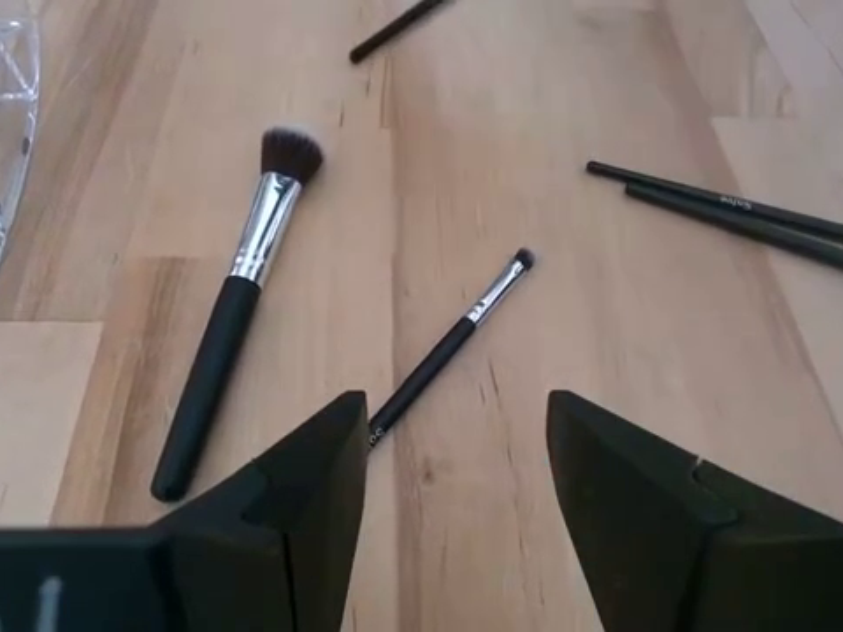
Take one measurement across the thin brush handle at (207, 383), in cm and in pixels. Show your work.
Real span ≈ 6.8 cm
Opposite edges: (166, 501), (244, 280)
Span in pixels = sqrt((244 - 166)^2 + (501 - 280)^2) = 234 px
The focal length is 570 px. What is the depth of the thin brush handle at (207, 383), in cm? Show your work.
Distance = focal length * real span / span in pixels = 570 * 6.8 / 234 = 16.6 cm
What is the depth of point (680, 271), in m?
0.201
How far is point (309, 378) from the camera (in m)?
0.173
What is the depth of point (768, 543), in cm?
5.0
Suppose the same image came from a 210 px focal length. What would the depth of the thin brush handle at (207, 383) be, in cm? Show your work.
Distance = focal length * real span / span in pixels = 210 * 6.8 / 234 = 6.1 cm
